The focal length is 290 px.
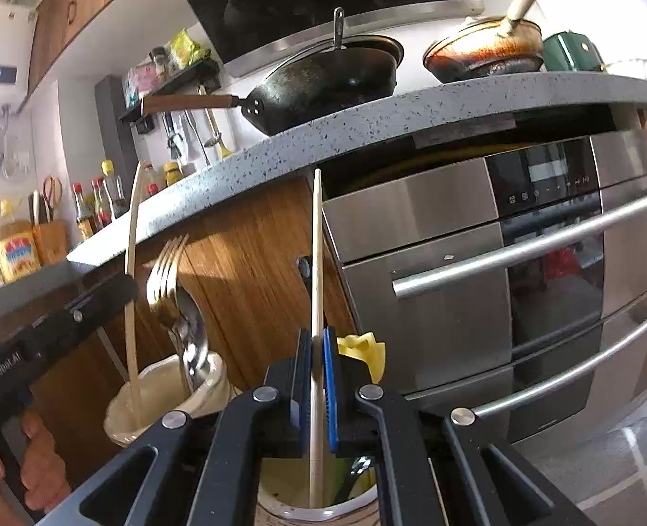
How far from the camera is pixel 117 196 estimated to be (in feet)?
2.123

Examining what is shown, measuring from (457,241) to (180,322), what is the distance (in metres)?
0.291

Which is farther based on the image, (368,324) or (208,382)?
(368,324)

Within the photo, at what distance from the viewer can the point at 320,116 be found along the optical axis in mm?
484

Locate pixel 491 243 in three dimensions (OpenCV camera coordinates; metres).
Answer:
(0.200, -0.023, 0.304)

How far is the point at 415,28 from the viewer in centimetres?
67.9

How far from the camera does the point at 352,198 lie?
0.314 metres

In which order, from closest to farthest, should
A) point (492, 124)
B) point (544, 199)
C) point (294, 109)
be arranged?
point (544, 199) → point (492, 124) → point (294, 109)

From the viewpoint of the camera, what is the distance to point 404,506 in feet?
0.131

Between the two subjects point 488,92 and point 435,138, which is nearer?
point 488,92

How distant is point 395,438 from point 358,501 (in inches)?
1.78

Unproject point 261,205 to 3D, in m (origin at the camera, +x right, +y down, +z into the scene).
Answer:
(-0.072, -0.067, 0.329)

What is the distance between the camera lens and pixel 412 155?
395mm

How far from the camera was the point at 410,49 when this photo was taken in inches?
27.86

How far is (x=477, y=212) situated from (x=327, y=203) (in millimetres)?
175

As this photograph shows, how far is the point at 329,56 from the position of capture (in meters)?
0.397

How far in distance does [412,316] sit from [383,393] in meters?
0.279

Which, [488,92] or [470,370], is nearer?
[488,92]

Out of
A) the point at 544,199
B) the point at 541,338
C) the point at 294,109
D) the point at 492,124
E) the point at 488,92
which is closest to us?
the point at 488,92

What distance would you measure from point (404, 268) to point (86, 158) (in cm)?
109.3

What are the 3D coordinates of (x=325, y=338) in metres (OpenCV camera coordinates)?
(0.001, 0.030, 0.113)

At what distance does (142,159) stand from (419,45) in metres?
1.063

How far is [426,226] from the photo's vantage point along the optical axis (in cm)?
31.1
